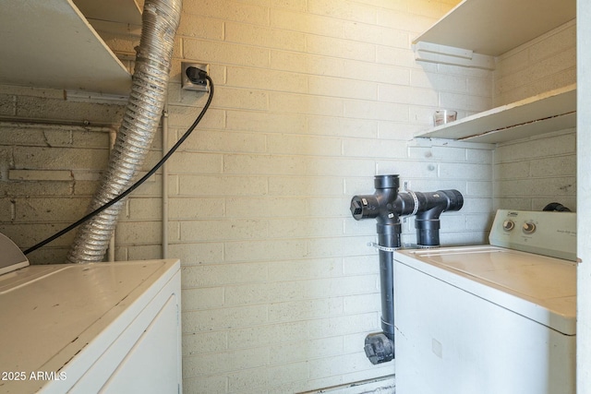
[request] Estimate the true distance between the washer control panel at column 536, row 232 and the black pvc pipe at column 391, row 242.
[reply] Around 0.60 m
[request] Estimate the true distance between the spot at pixel column 364, row 74 and the spot at pixel column 85, row 178.
[reply] Around 1.40 m
[request] Estimate the true distance between the spot at pixel column 367, row 125 and the spot at pixel column 488, row 77.
[reply] Around 0.88 m
[request] Of the two, the spot at pixel column 488, row 77 and the washer control panel, which one is farther back?
[reply] The spot at pixel column 488, row 77
[request] What's the depth to the black pvc pipe?
[reply] Around 1.43 m
[request] What's the depth of the spot at pixel column 364, row 74 in this frame?
[reply] Around 1.54 m
[request] What is the distance between the camera and the spot at pixel column 85, row 178?
[reply] Around 1.23 m
